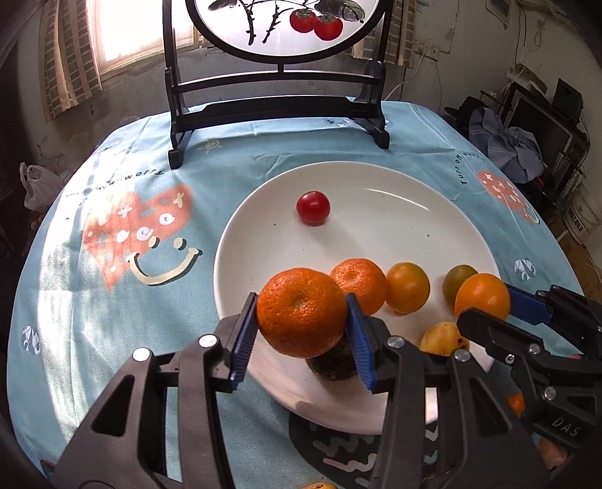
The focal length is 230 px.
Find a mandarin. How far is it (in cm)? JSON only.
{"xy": [301, 306], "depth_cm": 9.8}
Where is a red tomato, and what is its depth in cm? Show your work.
Pixel: (312, 206)
Endpoints: (306, 193), (321, 223)
Size in pixels = √((321 - 306)² + (223 - 193)²) = 34 px
True size ≈ 3.1 cm
Depth = focal length · true size / size in pixels = 230 · 3.1 / 34 = 21.0 cm
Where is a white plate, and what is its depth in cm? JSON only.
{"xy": [385, 218], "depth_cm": 23.7}
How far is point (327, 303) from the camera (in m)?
0.100
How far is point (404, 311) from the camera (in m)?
0.158
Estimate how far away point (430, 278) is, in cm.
19.3
